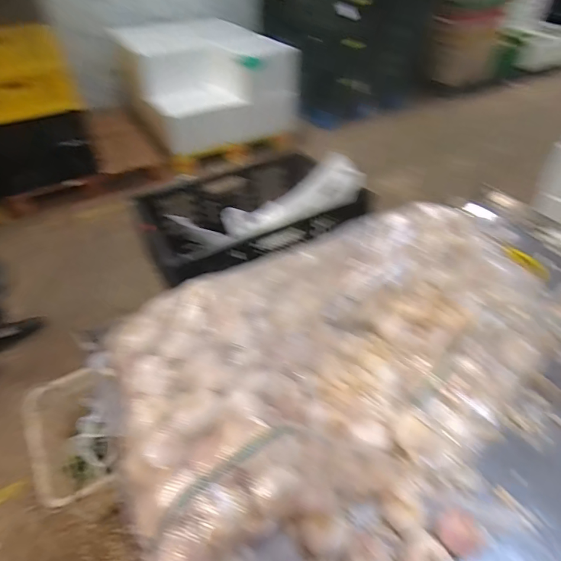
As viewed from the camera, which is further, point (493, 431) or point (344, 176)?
point (344, 176)

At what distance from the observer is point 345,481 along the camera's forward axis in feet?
1.769

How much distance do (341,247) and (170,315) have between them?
1.083 feet

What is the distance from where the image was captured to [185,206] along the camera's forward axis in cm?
125.8

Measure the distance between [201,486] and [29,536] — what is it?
118.9cm

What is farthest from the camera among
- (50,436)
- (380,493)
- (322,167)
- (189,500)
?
(50,436)

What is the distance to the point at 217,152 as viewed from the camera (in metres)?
2.730

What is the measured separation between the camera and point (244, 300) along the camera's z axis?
62.0cm

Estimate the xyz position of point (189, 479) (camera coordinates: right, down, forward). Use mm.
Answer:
(-103, 227, 451)

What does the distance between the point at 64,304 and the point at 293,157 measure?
1.262 m

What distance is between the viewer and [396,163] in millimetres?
2294

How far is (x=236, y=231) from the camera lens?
121.6 centimetres

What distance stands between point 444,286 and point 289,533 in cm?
47.9

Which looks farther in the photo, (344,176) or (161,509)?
(344,176)

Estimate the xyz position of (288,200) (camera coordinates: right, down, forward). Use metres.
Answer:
(0.023, -0.227, 1.130)

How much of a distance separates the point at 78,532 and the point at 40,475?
0.892 ft

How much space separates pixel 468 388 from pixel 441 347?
0.295 ft

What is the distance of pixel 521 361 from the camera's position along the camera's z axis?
2.101 ft

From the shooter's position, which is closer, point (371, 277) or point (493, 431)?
point (493, 431)

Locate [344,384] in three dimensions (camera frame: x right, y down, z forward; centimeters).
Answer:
(10.5, 17.3, 65.5)

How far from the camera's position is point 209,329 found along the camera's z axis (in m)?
0.592

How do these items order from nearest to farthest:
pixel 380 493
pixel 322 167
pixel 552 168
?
pixel 380 493, pixel 322 167, pixel 552 168

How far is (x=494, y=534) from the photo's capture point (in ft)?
1.703
